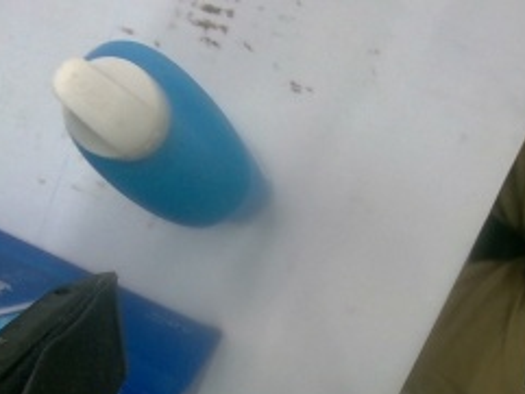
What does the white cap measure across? 0.032 metres
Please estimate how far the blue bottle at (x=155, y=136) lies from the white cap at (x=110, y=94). 0.019 metres
